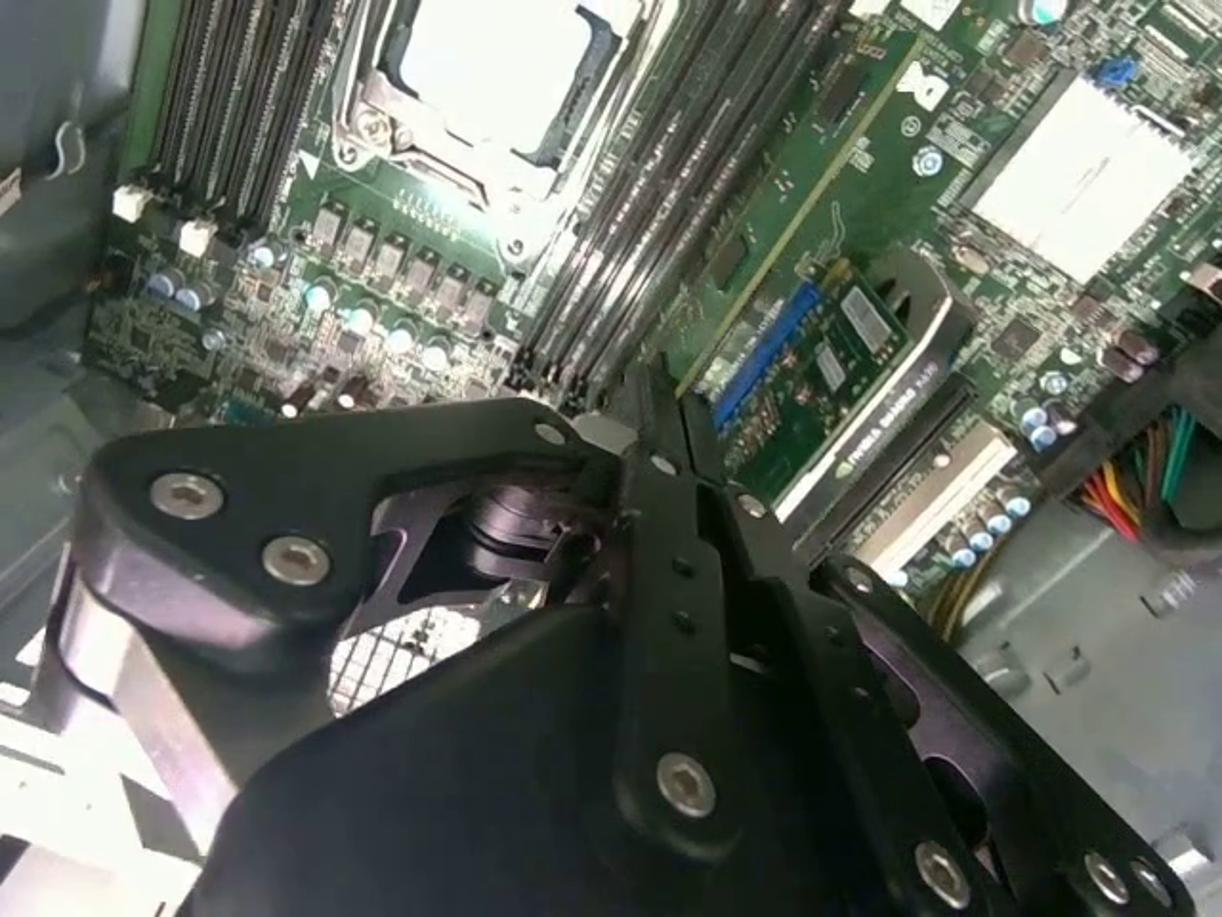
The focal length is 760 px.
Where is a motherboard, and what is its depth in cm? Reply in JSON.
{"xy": [898, 228], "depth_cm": 22.8}
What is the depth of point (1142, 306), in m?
0.236
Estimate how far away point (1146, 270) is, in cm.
23.0
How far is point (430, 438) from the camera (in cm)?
10.2
